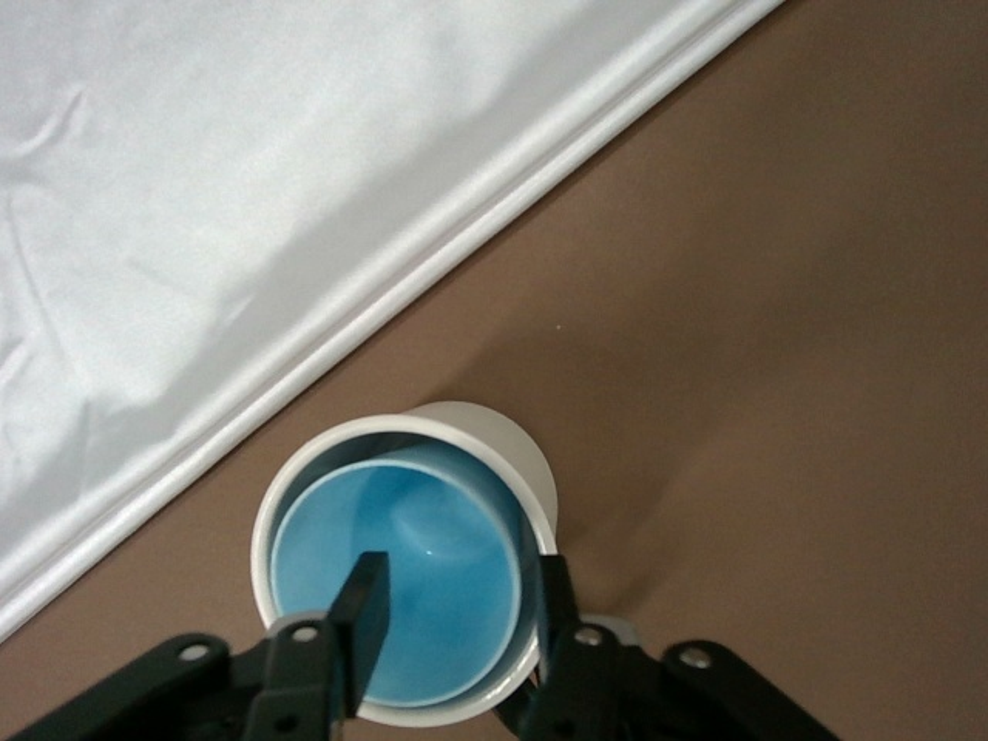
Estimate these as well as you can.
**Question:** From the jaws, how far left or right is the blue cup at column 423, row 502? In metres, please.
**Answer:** 0.019 m to the left

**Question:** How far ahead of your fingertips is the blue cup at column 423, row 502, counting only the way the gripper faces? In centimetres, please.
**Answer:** approximately 7.2 cm

